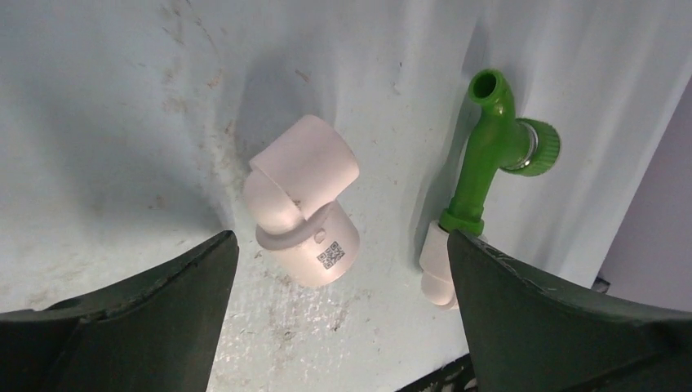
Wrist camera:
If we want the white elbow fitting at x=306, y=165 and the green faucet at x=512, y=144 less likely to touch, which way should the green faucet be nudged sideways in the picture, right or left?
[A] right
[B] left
[A]
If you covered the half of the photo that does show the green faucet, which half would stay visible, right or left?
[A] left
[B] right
[A]
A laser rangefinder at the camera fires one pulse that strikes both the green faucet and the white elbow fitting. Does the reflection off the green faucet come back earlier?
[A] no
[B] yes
[A]
